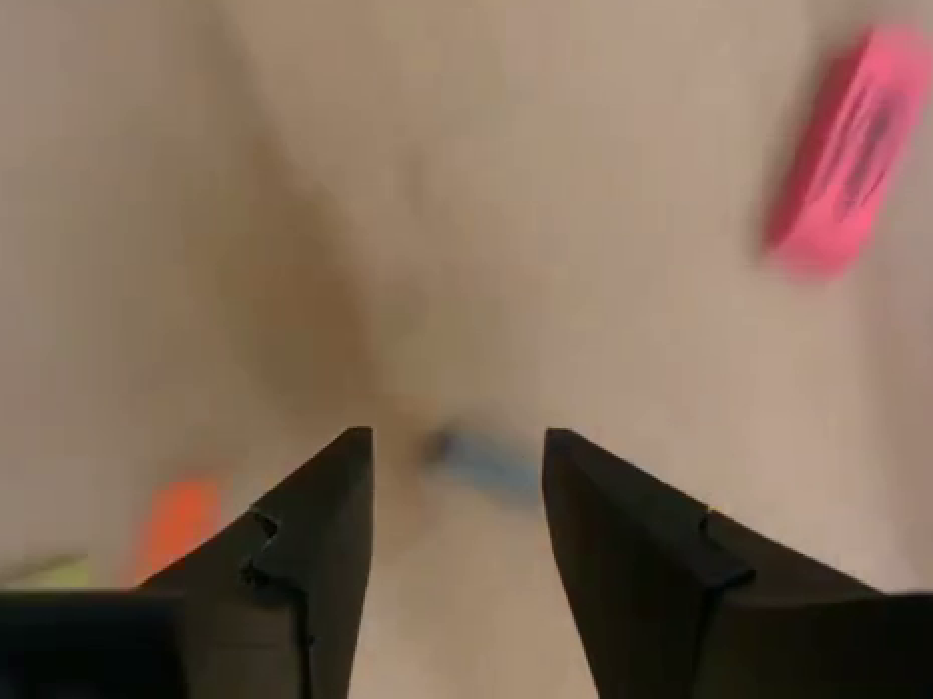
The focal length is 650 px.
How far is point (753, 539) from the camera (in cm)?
7.1
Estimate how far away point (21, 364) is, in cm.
10.8
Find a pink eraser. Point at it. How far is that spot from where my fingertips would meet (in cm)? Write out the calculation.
Where the fingertips would meet: pixel (467, 454), depth ≈ 10.9 cm
Pink eraser: pixel (875, 89), depth ≈ 13.2 cm
Ahead = object depth - fingertip depth = 13.2 - 10.9 = 2.3 cm
Right of the fingertips ≈ 8.6 cm
Down from the fingertips ≈ -7.0 cm
Straight-line distance = √(ahead² + right² + down²) = √(2.3² + 8.6² + (-7.0)²) = 11.3 cm
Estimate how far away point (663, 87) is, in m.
0.127
